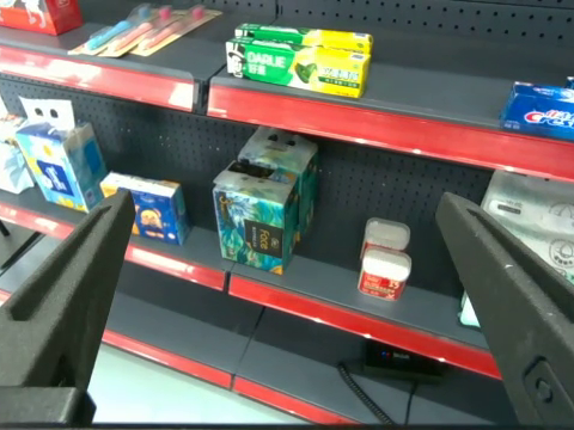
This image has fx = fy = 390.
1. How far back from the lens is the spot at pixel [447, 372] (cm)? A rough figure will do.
98
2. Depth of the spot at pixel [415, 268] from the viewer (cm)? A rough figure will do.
79
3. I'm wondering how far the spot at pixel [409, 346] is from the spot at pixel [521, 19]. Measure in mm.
541
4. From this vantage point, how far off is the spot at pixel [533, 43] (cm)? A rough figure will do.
62
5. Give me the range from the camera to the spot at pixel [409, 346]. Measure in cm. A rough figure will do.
69
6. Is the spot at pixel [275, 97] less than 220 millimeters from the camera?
Nope.
